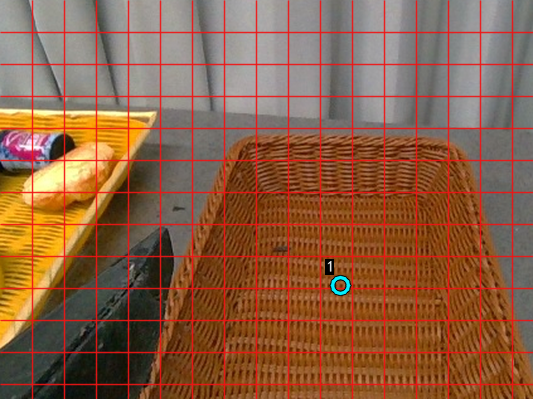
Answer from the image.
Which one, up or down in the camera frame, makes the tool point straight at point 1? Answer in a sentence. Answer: For pointing at point 1, the required shift in the wrist image is down.
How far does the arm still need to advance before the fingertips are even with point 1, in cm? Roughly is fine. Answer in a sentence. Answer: The along-axis distance from the fingertips to point 1 works out to 23 centimetres.
